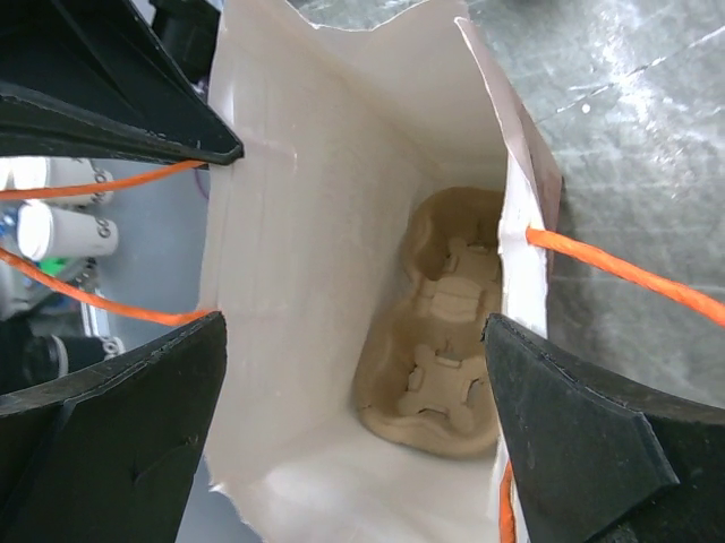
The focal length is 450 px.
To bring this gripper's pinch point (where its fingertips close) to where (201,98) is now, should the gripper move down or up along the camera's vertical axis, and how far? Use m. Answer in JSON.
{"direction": "up", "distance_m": 0.086}

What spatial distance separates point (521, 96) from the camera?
15.41 inches

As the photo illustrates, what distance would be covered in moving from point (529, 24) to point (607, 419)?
41.0 cm

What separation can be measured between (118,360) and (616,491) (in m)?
0.103

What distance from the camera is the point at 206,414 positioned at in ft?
0.429

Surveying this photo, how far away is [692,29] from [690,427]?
0.387m

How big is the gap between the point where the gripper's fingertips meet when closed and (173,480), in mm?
68

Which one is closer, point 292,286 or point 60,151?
point 60,151

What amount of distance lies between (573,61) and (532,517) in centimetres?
37.4

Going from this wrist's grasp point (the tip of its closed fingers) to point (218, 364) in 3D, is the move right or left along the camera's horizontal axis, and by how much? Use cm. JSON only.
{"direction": "left", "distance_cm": 4.3}

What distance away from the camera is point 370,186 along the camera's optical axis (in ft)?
0.909

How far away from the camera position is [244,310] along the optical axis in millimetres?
199

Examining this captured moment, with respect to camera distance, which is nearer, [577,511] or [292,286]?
[577,511]

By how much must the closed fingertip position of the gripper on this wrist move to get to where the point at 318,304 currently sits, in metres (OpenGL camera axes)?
(-0.024, -0.002, -0.105)

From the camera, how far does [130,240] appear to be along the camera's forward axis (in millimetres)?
740

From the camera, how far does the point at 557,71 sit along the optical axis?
1.229ft

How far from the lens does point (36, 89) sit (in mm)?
141

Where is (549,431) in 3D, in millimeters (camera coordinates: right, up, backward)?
(38, -35, -95)

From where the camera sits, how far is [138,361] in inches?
3.94

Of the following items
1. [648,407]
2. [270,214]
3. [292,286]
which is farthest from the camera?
[292,286]

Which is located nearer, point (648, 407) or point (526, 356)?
point (648, 407)

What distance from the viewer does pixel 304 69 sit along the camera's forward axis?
21.1 centimetres

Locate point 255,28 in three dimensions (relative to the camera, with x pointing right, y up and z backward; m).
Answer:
(-0.049, 0.102, -0.188)

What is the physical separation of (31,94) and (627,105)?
0.378 meters

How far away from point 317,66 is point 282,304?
0.118 meters

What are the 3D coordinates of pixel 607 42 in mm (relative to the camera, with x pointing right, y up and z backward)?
(190, 182, -354)

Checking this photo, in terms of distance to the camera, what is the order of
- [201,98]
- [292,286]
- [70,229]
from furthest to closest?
[70,229] → [292,286] → [201,98]
